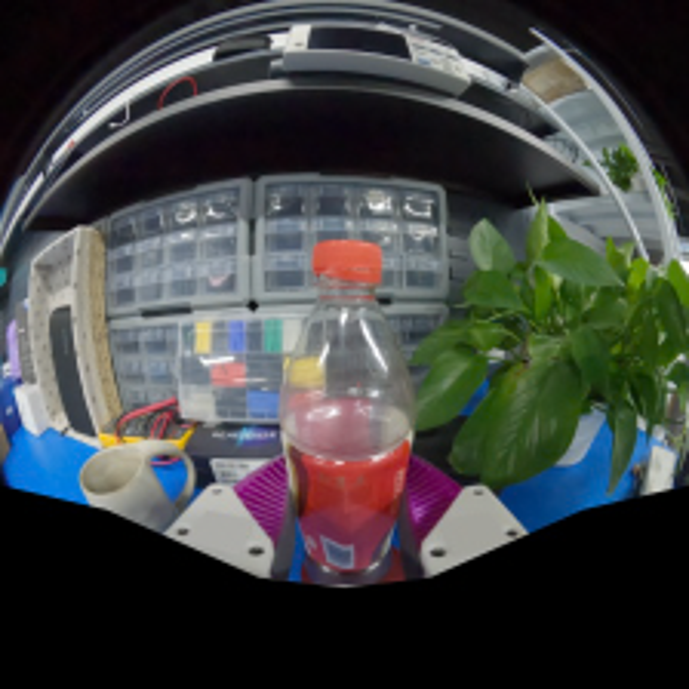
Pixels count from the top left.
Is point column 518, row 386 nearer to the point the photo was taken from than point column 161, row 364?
yes
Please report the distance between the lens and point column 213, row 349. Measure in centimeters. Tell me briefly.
That's 30.4 cm.
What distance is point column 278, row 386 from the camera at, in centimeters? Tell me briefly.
Maybe 30.9 cm.
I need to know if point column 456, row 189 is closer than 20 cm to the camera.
no
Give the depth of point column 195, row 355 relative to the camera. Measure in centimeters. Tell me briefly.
Looks like 30.1 cm.
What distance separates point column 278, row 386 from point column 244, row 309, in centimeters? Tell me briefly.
That's roughly 11.5 cm.
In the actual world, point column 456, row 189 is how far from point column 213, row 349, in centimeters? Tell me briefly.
About 53.2 cm, straight-line.
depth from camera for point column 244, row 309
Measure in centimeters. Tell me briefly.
Around 34.0 cm.
